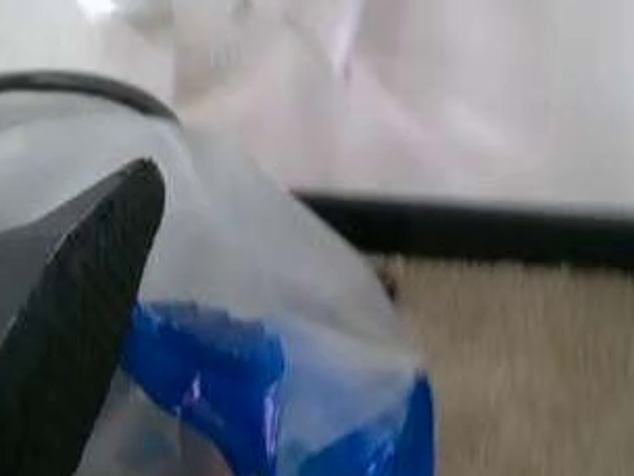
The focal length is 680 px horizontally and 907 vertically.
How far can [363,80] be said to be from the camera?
0.562m

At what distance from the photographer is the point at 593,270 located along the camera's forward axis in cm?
58.7

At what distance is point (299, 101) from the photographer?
58.7 cm

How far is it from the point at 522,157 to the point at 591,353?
0.433ft

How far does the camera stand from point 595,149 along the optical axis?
21.20 inches

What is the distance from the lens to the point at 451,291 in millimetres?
598

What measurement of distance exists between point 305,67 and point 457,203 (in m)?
0.162

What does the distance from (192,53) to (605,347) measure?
0.392m

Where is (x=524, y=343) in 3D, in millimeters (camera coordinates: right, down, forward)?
(171, 65, 552)

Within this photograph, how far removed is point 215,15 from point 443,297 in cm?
26.6

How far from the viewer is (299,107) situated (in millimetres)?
589

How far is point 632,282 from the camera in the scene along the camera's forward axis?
57.2 cm

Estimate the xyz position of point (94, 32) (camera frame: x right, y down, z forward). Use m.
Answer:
(-0.195, -0.136, 0.602)

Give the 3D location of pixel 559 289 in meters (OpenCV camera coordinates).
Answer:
(0.212, 0.034, 0.580)

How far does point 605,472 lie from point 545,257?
16.7 centimetres

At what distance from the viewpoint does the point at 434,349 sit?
22.19 inches

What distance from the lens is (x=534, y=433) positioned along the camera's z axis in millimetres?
500

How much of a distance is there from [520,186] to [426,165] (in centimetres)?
8.2
